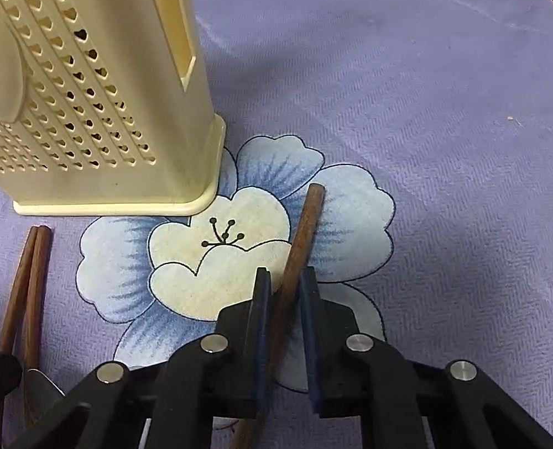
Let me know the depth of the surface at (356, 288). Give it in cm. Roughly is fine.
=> 13
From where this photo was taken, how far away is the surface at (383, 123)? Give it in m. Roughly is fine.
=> 0.17
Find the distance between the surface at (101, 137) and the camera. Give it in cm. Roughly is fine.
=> 11
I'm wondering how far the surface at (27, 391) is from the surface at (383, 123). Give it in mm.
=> 222
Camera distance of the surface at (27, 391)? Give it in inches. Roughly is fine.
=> 4
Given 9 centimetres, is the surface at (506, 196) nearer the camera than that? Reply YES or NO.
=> NO
